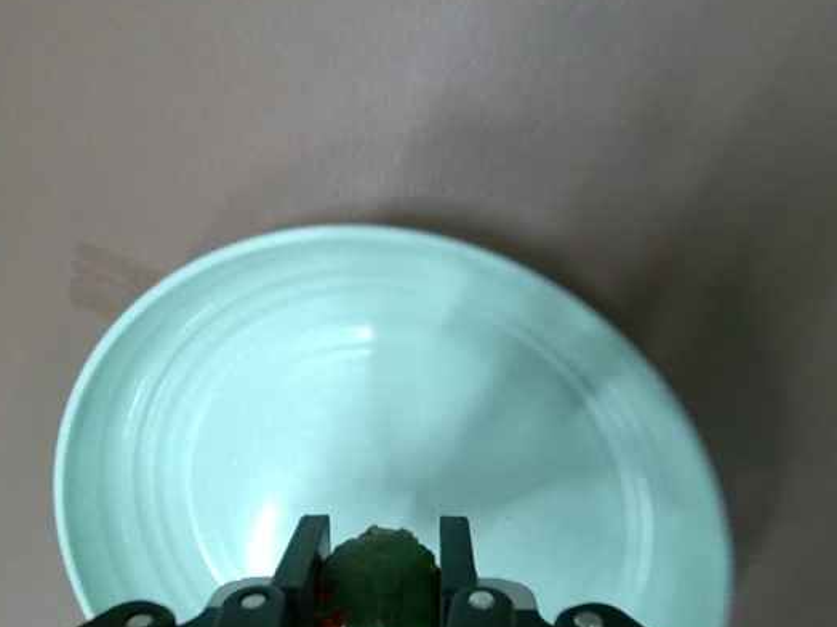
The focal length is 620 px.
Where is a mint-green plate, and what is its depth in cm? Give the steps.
Pixel: (360, 375)
Edge pixels: (67, 406), (708, 461)
Span in pixels = √((708 - 67)² + (461 - 406)²) = 643 px
Physical span ≈ 17.8 cm
Distance = focal length · physical span / span in pixels = 620 · 17.8 / 643 = 17.2 cm
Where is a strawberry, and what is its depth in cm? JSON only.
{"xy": [378, 611], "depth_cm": 13.0}
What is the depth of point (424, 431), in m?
0.183
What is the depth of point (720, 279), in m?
0.163
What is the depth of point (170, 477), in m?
0.202
